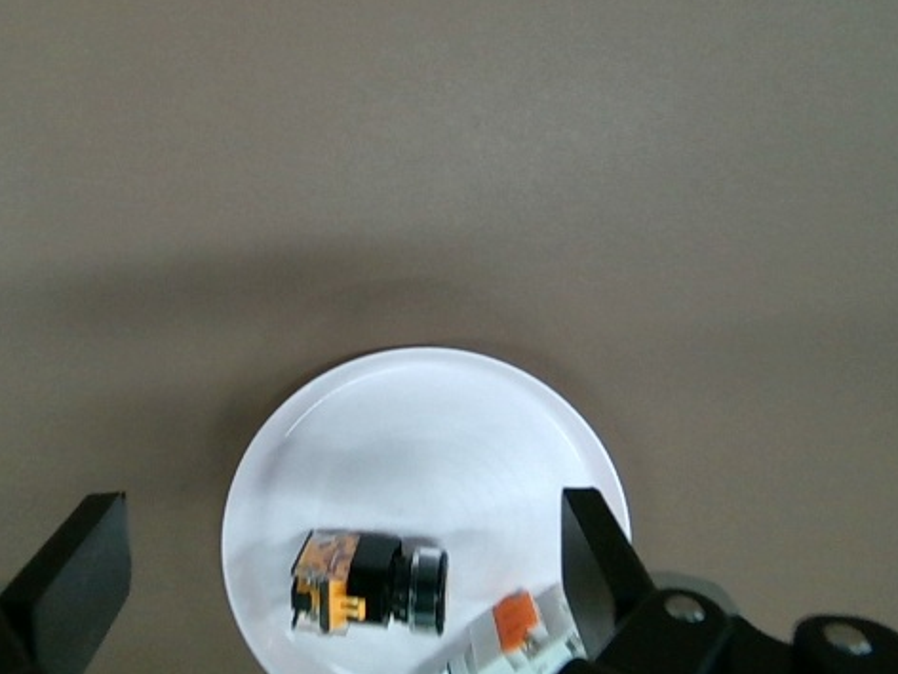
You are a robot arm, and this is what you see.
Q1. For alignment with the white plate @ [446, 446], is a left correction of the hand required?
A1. no

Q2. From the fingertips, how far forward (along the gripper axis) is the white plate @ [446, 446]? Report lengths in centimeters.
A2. about 17.4 centimeters

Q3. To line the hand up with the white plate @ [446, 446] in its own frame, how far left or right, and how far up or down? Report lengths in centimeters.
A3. 3.8 centimeters right, then 5.9 centimeters down

